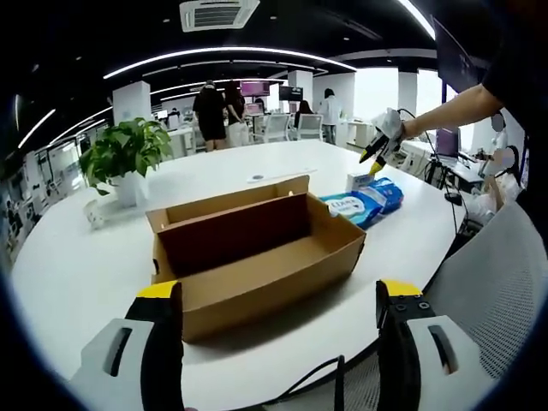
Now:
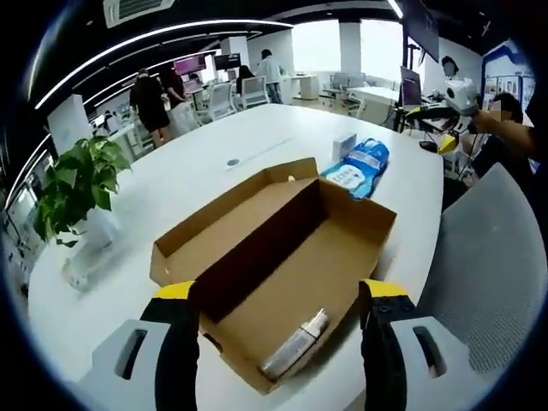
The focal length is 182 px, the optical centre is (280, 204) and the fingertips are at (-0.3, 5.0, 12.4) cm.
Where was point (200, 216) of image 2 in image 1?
[208, 202]
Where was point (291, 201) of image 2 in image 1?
[274, 202]
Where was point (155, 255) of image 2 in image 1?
[160, 213]
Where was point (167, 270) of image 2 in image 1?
[163, 226]
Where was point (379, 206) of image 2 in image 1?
[351, 224]
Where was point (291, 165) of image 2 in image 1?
[293, 181]
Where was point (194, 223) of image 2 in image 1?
[201, 206]
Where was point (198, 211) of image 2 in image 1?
[208, 198]
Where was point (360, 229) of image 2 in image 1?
[331, 244]
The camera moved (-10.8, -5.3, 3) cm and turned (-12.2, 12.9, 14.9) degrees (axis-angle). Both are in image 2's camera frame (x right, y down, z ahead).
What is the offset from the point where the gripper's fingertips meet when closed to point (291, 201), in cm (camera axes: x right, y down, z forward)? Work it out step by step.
Match in image 1: (274, 202)
Lens distortion: small
Without the rotation = (274, 202) rotated by (12.2, -12.9, -14.9) degrees = (226, 169)
Parallax in x = 226 - 291 = -65 px
Pixels from centre = 226 - 280 = -54 px
Depth = (focal length · move right - pixels from centre · move ahead) / parallax = (182 · (-10.8) - (-54) · 3) / (-65) = (-1965.6 - (-162)) / (-65) = -1803.6 / (-65) = 27.7 cm
Right of the camera = (x - centre x) · depth / focal length = (291 - 280) · 27.7 / 182 = 1.7 cm
Down from the camera = (y - centre y) · depth / focal length = (201 - 204) · 27.7 / 182 = -0.5 cm
Offset = (right, down, depth) - fingertips = (1.7, -0.5, 27.7) - (-0.3, 5.0, 12.4) = (2.0, -5.5, 15.3) cm
Is that point where the fingertips would close? no
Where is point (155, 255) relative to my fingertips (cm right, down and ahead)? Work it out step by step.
Match in image 1: (160, 213)
Lens distortion: significant, but it mostly cancels in the depth
Without the rotation = (160, 213) rotated by (12.2, -12.9, -14.9) degrees = (94, 215)
Parallax in x = 94 - 155 = -61 px
Pixels from centre = 94 - 280 = -186 px
Depth = (focal length · move right - pixels from centre · move ahead) / parallax = (182 · (-10.8) - (-186) · 3) / (-61) = (-1965.6 - (-558)) / (-61) = -1407.6 / (-61) = 23.1 cm
Right of the camera ≈ -20.0 cm
Down from the camera ≈ 8.2 cm
Offset = (right, down, depth) - fingertips = (-20.0, 8.2, 23.1) - (-0.3, 5.0, 12.4) = (-19.7, 3.2, 10.7) cm
Is that point where the fingertips would close? no
